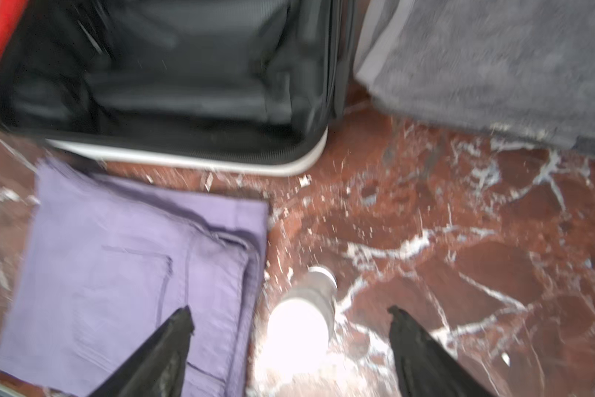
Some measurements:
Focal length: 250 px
**Question:** Which edge of the photo, left or right, is the grey towel located at x=510, y=45 farther from? Format: JSON
**Answer:** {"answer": "left"}

**Question:** If a curtain were drawn across the photo starting from the left edge, would the grey towel located at x=510, y=45 be hidden before the centre is? Format: JSON
**Answer:** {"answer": "no"}

